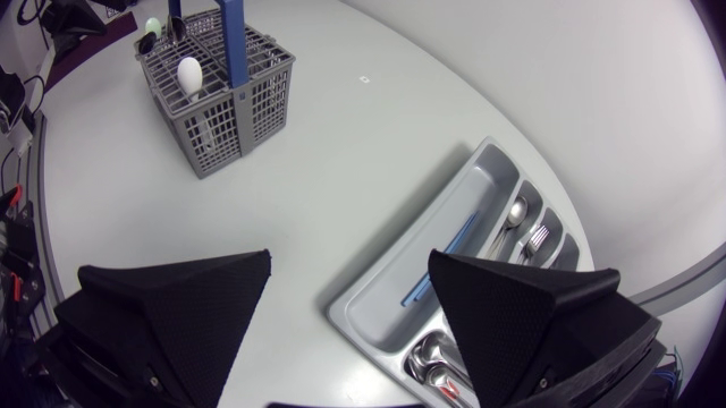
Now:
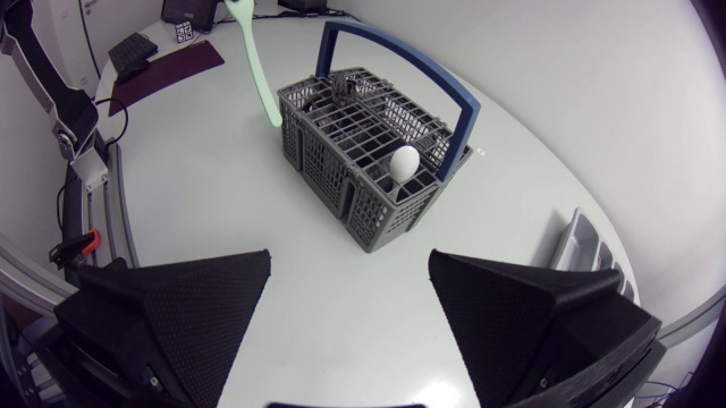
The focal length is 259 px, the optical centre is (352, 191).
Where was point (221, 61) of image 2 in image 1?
[135, 28]
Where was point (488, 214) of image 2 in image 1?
[355, 139]
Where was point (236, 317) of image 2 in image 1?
on the gripper
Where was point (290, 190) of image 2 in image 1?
[151, 129]
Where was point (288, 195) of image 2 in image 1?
[149, 133]
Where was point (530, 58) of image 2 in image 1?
out of view
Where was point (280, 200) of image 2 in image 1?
[142, 138]
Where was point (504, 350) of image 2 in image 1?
on the gripper
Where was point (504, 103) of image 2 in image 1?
[416, 38]
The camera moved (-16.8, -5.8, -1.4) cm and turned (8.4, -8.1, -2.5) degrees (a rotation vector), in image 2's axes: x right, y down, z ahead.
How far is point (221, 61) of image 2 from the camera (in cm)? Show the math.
Match in image 1: (135, 28)
Lens distortion: too large to triangulate
Estimated depth ~ 56.1 cm
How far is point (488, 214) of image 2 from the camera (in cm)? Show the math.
Match in image 1: (355, 139)
Lens distortion: too large to triangulate
Estimated depth ~ 38.8 cm
